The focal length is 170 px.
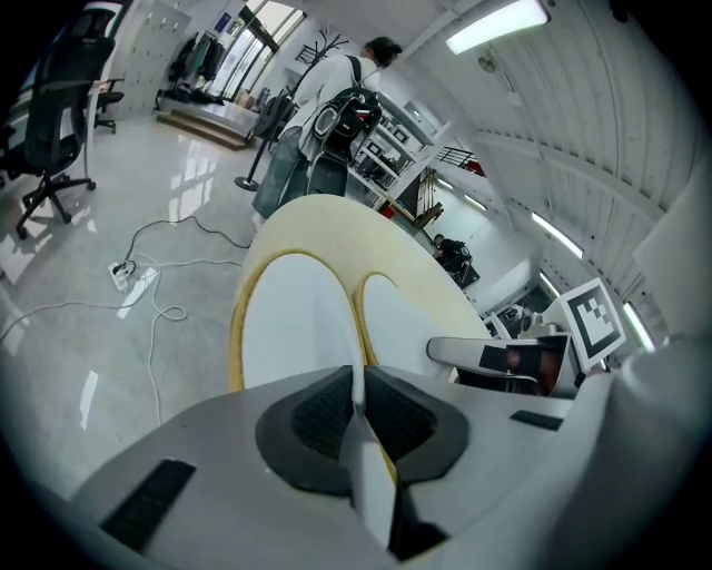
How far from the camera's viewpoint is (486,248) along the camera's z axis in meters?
4.565

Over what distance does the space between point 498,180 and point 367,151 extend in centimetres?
334.8

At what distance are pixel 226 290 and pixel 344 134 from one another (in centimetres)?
116.7

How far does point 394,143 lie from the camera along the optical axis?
2.251 meters

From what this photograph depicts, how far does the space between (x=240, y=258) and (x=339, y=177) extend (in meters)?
0.861

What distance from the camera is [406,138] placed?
2.234 m

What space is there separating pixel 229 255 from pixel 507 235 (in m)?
6.451

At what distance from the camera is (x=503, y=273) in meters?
4.045

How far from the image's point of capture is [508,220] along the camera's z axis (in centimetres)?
382.8

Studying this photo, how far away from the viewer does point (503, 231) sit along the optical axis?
4.264m

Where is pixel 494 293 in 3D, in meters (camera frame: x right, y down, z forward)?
(4.115, 0.255, 4.396)

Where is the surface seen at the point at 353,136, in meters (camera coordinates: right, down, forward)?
(-0.047, -0.909, 0.830)

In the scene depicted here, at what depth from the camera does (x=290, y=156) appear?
821mm

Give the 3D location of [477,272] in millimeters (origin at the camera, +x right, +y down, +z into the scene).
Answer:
(3627, -402, 4614)

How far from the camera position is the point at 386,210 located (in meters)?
3.032

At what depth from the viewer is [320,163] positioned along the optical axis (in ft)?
2.697
